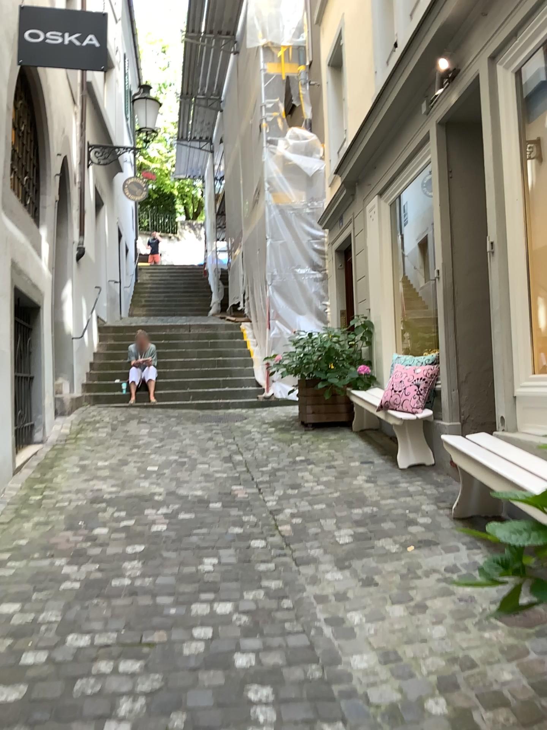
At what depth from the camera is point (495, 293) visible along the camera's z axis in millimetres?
3611

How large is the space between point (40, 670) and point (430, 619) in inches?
59.2

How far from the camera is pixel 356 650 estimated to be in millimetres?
2301

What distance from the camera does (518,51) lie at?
3352 millimetres

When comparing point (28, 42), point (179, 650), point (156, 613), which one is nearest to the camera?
point (179, 650)

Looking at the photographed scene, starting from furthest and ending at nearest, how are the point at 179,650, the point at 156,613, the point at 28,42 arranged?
1. the point at 28,42
2. the point at 156,613
3. the point at 179,650

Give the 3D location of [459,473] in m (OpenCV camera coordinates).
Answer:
(1.15, 0.69, 3.79)

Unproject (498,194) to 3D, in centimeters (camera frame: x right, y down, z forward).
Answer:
(132, -100, 359)

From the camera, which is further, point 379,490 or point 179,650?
point 379,490

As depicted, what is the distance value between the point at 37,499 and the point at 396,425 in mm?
2704

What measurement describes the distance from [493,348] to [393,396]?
3.81ft

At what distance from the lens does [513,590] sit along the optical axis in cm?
158

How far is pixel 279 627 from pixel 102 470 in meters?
2.87

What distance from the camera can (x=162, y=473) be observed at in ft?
16.0

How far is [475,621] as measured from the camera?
2.44m

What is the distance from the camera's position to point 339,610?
8.58 ft

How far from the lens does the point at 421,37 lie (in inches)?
164

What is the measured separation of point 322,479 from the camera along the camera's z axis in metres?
4.61

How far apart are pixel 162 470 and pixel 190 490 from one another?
0.63m

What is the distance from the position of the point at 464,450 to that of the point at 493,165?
66.9 inches

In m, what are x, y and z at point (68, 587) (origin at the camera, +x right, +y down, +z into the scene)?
(-0.95, 1.04, 2.81)

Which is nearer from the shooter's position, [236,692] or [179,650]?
[236,692]
